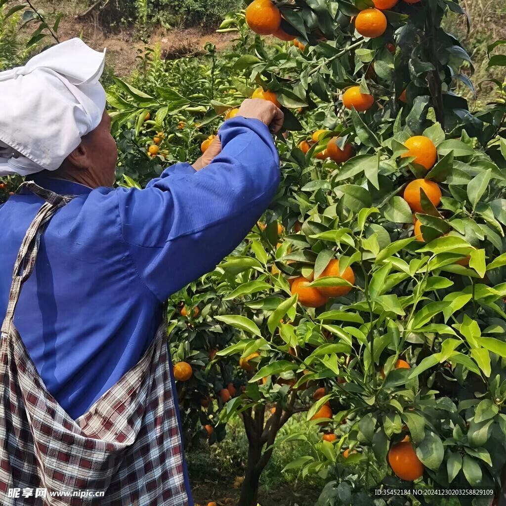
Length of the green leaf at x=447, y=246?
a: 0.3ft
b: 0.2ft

a

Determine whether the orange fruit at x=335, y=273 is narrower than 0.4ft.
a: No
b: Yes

b

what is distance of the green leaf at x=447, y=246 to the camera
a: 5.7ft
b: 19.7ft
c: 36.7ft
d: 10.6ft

a

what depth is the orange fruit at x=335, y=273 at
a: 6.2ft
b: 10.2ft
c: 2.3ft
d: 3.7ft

a

